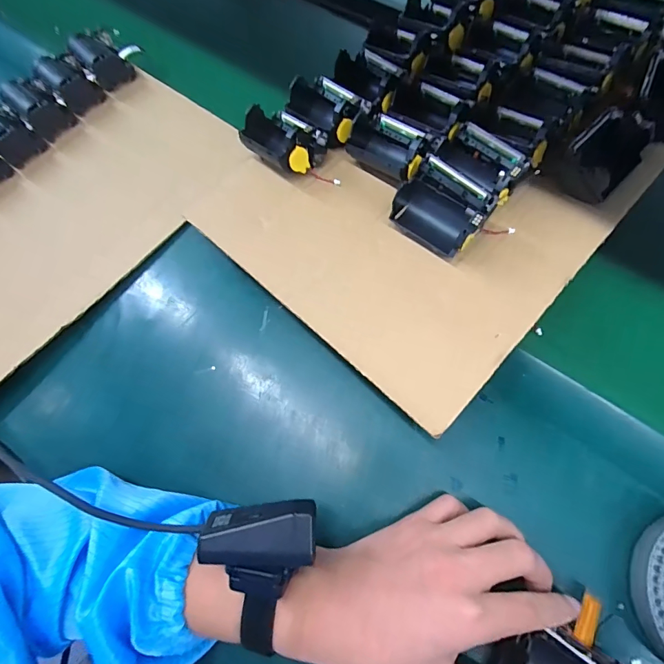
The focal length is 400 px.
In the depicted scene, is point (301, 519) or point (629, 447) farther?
point (629, 447)

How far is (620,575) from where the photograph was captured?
0.931ft

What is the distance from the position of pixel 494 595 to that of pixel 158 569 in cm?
20.9

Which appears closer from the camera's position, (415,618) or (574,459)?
(415,618)

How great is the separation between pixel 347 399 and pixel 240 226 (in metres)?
0.18

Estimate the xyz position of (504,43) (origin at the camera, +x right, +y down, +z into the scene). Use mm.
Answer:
(174, -290, 399)

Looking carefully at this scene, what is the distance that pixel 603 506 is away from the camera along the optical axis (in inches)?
11.89

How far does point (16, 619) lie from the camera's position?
0.790ft

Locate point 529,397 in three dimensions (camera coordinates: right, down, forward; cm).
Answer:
(16.5, 5.4, 33.1)

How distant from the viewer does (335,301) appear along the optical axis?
31.8 centimetres

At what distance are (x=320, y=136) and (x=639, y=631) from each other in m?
0.44

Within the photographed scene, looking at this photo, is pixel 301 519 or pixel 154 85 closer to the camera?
pixel 301 519

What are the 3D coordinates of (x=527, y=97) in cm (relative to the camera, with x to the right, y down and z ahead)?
(18.6, -22.3, 37.7)

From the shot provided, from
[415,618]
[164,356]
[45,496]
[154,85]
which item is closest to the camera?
[415,618]

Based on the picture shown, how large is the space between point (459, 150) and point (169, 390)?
13.60 inches

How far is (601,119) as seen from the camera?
33.1 cm

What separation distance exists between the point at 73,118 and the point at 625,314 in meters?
0.62

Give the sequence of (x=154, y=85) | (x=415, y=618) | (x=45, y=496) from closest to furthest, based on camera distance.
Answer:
(x=415, y=618), (x=45, y=496), (x=154, y=85)

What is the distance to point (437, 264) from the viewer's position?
0.33 metres

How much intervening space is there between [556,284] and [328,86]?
0.922 feet

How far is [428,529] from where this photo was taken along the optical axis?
0.27 meters

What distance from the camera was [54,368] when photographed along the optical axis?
38.2cm

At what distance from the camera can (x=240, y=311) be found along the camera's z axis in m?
0.38
